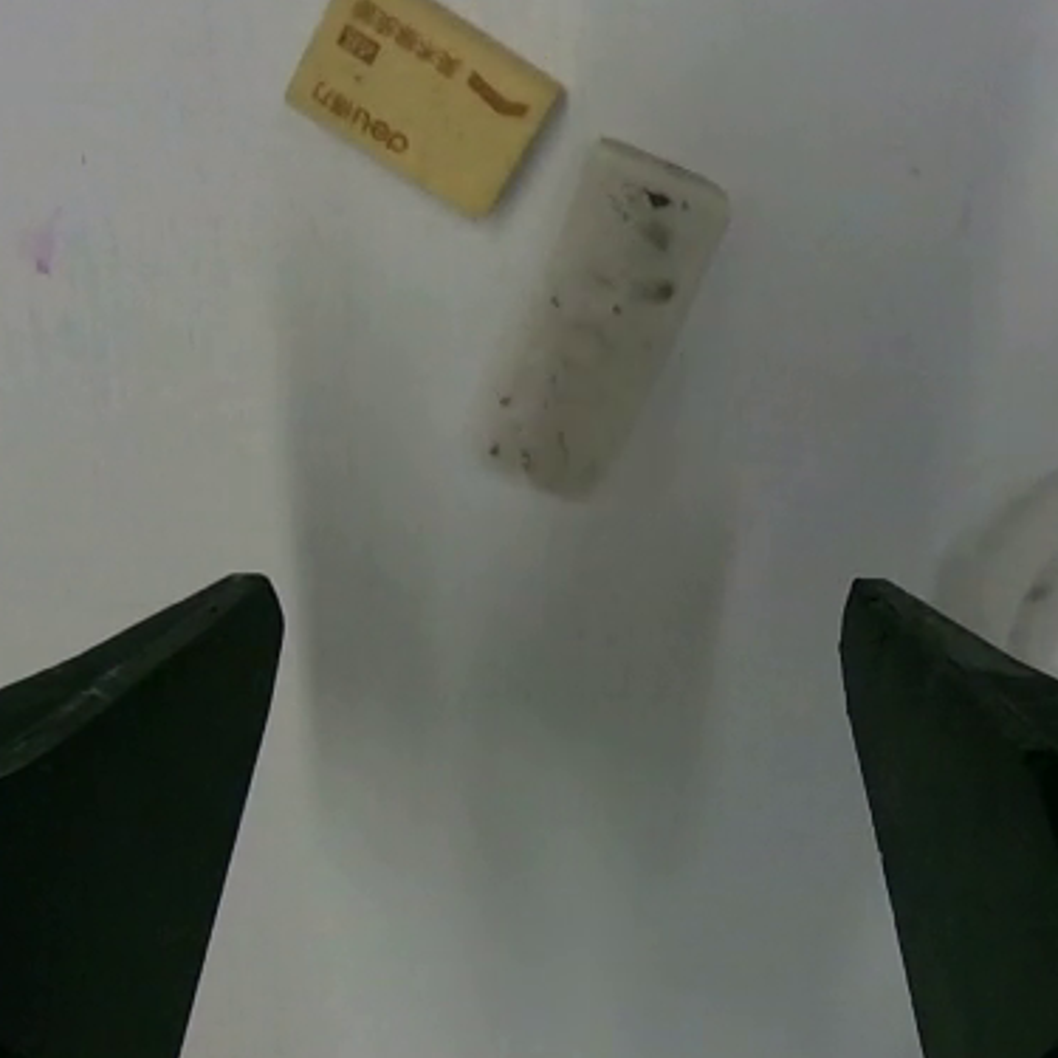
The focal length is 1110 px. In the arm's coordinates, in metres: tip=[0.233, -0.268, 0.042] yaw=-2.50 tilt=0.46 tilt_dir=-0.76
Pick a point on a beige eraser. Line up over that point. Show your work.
Beige eraser: at (399, 77)
Going straight down, the gripper lands at: (579, 493)
Offset right in the image: about -0.023 m
Offset up in the image: about 0.065 m
Image right, in the arm's axes = (cos(yaw), sin(yaw)) = (cos(-2.50), sin(-2.50)) = (-0.801, -0.598)
Image up, in the arm's axes = (-sin(yaw), cos(yaw)) = (0.598, -0.801)
Move = offset right * image right + offset up * image up = -0.023 * (-0.801, -0.598) + 0.065 * (0.598, -0.801) = (0.057, -0.038) m
Target = tip + move = (0.233, -0.268) + (0.057, -0.038) = (0.290, -0.306) m
Length of the move = sqrt(0.057^2 + (-0.038)^2) = 0.069 m
Lined up before the move (within 0.02 m)? 0.069 >= 0.02, so no
